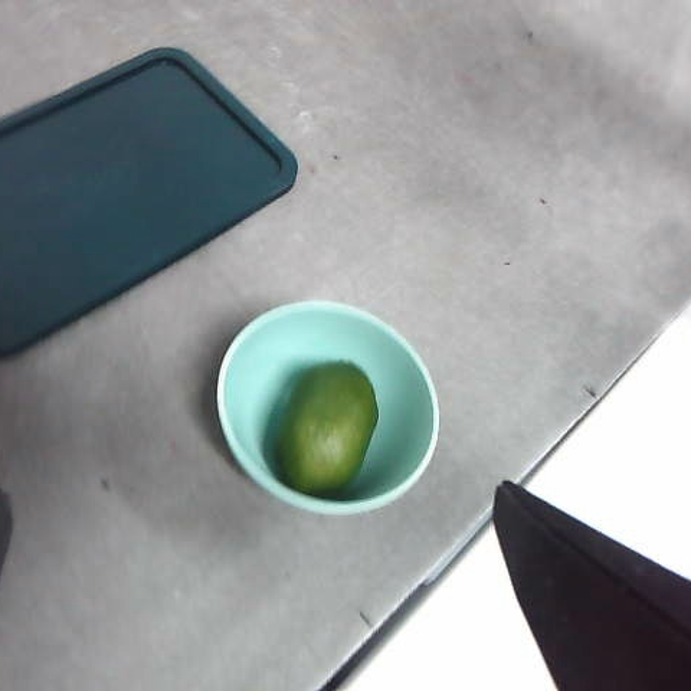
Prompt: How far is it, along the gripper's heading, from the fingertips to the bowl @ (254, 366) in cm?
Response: 25.2 centimetres

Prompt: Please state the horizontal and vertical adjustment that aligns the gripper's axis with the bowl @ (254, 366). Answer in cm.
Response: Left 0.2 centimetres; down 7.5 centimetres

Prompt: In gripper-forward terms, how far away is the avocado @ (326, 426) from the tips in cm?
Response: 20.9 centimetres

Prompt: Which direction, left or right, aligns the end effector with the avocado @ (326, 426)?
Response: Right

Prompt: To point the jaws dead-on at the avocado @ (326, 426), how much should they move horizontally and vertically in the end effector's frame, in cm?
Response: Right 3.7 centimetres; down 9.2 centimetres

